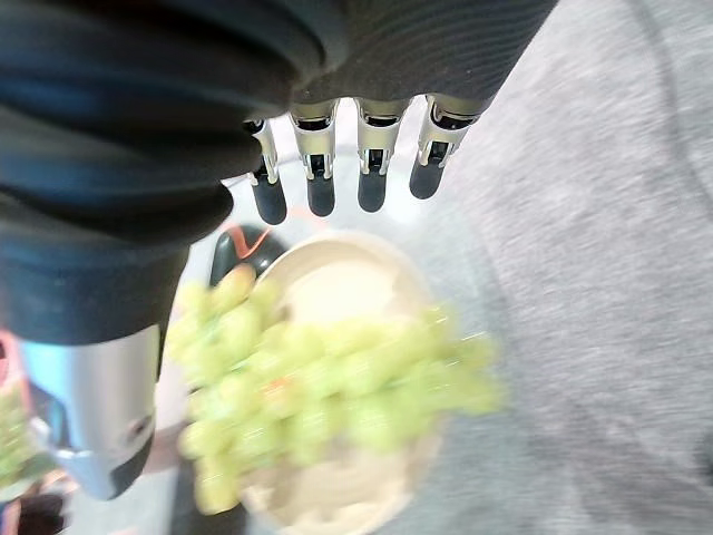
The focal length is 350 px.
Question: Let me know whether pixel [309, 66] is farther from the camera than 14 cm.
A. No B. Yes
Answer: A. No

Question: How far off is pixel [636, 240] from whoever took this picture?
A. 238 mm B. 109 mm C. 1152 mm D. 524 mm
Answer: D. 524 mm

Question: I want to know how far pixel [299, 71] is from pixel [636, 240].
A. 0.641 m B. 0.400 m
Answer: A. 0.641 m

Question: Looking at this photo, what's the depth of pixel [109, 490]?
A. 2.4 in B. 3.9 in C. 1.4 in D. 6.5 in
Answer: B. 3.9 in

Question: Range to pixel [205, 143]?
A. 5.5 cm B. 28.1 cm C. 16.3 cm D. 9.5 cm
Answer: A. 5.5 cm

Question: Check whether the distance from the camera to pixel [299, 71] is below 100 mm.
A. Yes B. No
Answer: A. Yes

